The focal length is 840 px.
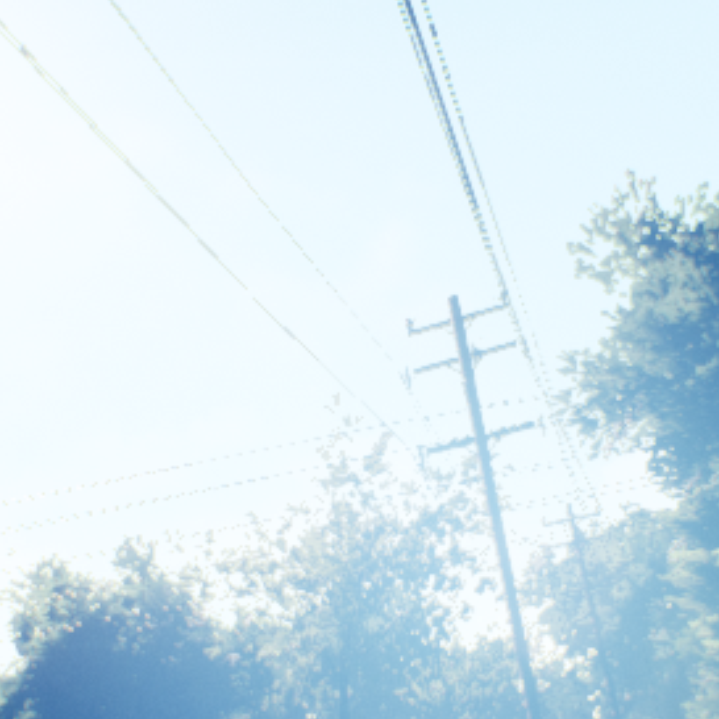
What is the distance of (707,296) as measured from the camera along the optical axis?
41708 millimetres

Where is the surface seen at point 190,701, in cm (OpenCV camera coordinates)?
(-1374, 2844, 6688)

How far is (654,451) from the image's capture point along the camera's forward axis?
1539 inches

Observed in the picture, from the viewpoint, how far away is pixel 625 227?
46834 mm

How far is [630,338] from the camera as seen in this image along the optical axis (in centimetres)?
4918

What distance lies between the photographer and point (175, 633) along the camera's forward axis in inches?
2473

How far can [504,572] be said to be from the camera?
14.0m

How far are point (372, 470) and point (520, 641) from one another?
100ft

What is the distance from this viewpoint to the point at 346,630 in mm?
42984

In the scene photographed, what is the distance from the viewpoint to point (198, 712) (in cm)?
6493

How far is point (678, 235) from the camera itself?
148ft

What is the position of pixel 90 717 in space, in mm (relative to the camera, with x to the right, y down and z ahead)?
(-18695, 25322, 57094)

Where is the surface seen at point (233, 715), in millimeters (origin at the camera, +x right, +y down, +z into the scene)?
(-10610, 30463, 68726)
